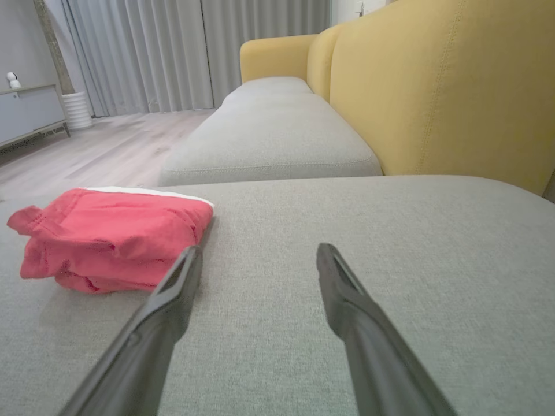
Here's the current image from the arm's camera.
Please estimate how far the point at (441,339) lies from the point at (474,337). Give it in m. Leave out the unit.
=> 0.024
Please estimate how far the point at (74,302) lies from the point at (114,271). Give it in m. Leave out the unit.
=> 0.063
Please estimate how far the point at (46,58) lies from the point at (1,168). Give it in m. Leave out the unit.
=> 1.725
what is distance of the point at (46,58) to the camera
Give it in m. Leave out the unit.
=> 3.000
